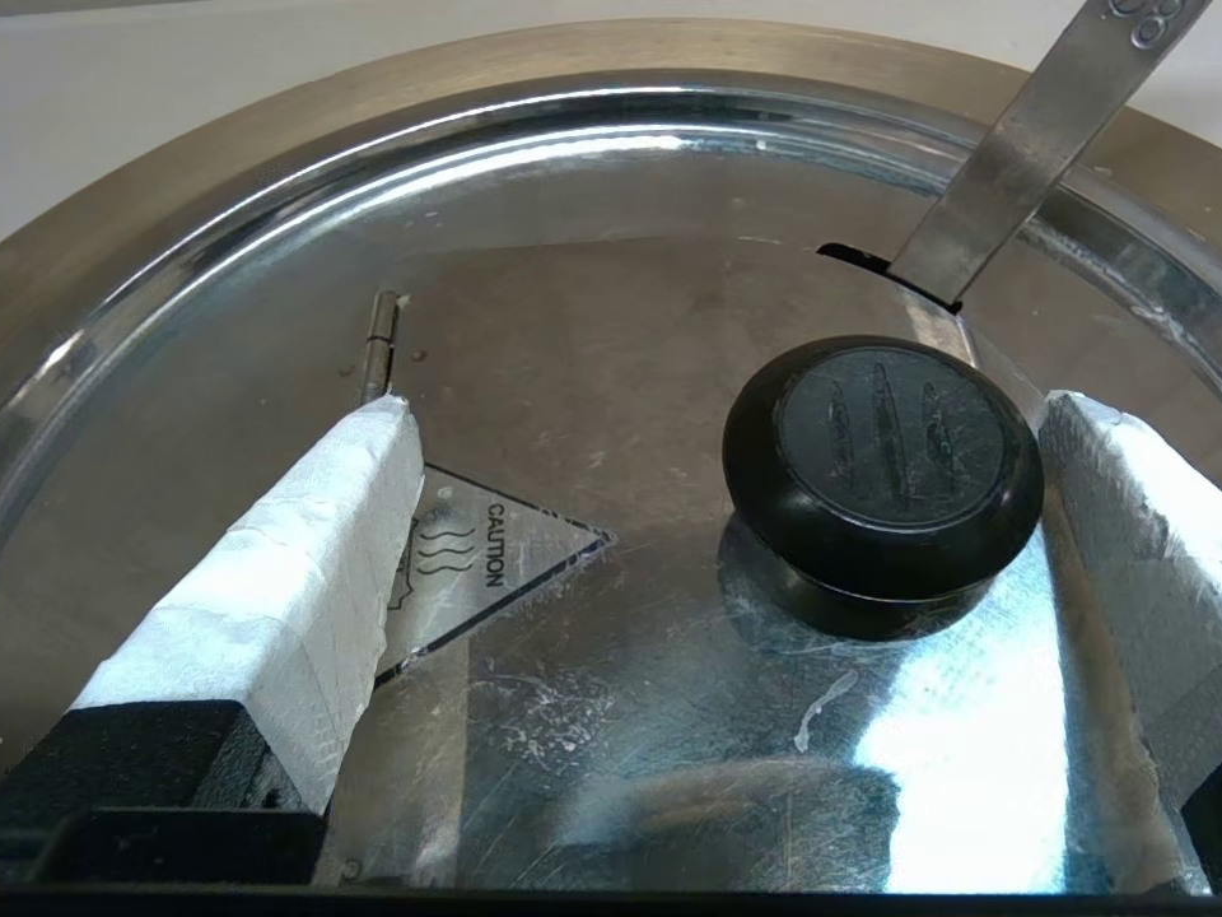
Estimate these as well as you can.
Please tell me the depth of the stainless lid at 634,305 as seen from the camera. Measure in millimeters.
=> 156 mm
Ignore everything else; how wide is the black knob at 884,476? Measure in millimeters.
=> 40 mm
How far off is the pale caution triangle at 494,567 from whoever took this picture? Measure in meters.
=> 0.125 m
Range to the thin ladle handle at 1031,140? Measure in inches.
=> 5.5 in
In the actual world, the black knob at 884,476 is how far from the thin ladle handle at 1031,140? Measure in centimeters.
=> 7.4 cm
